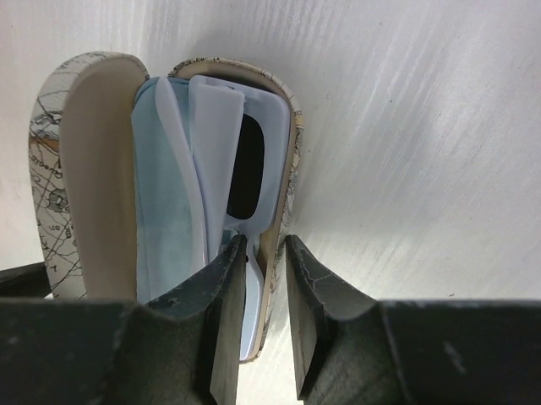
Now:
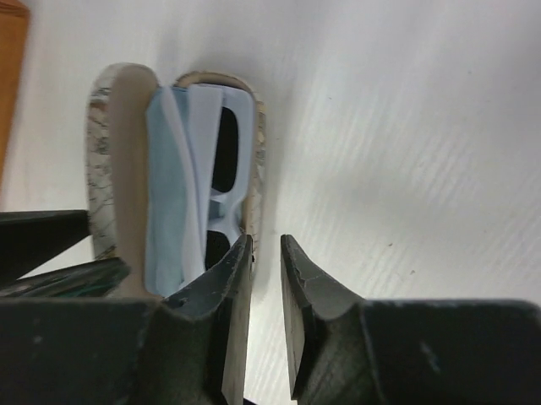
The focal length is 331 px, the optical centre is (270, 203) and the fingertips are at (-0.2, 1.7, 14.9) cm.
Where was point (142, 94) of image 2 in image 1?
[124, 93]
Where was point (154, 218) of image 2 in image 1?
[148, 246]
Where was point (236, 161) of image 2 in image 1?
[260, 185]
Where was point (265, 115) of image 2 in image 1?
[303, 129]
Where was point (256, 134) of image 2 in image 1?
[291, 157]
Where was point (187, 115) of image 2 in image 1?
[190, 113]
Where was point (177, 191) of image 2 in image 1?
[176, 211]
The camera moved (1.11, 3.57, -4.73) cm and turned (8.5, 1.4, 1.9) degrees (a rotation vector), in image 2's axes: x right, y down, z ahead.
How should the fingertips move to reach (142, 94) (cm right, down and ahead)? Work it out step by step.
In image 1: (124, 93)
Lens distortion: small
Corrected for the turn = (124, 93) rotated by (-8.5, -1.4, -1.9) degrees = (117, 149)
Shift in y = 149 - 94 = 55 px
Pixels from centre = 149 - 203 = -54 px
Depth = (focal length * move down - pixels from centre * move ahead) / shift = (331 * 3.57 - (-54) * (-4.73)) / 55 = (1181.67 - 255.42) / 55 = 926.25 / 55 = 16.8 cm
Right of the camera = (x - centre x) * depth / focal length = (142 - 270) * 16.8 / 331 = -6.5 cm
Down from the camera = (y - centre y) * depth / focal length = (94 - 203) * 16.8 / 331 = -5.5 cm
Offset = (right, down, depth) - fingertips = (-6.5, -5.5, 16.8) - (-0.2, 1.7, 14.9) = (-6.3, -7.2, 1.9) cm
Would the fingertips close on that exact spot? no
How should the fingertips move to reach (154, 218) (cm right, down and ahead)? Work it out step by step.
In image 1: (148, 246)
Lens distortion: small
Corrected for the turn = (148, 246) rotated by (-8.5, -1.4, -1.9) degrees = (137, 302)
Shift in y = 302 - 218 = 84 px
Pixels from centre = 302 - 203 = 99 px
Depth = (focal length * move down - pixels from centre * move ahead) / shift = (331 * 3.57 - 99 * (-4.73)) / 84 = (1181.67 - (-468.27)) / 84 = 1649.94 / 84 = 19.6 cm
Right of the camera = (x - centre x) * depth / focal length = (154 - 270) * 19.6 / 331 = -6.9 cm
Down from the camera = (y - centre y) * depth / focal length = (218 - 203) * 19.6 / 331 = 0.9 cm
Offset = (right, down, depth) - fingertips = (-6.9, 0.9, 19.6) - (-0.2, 1.7, 14.9) = (-6.7, -0.8, 4.7) cm
Would the fingertips close on that exact spot? no
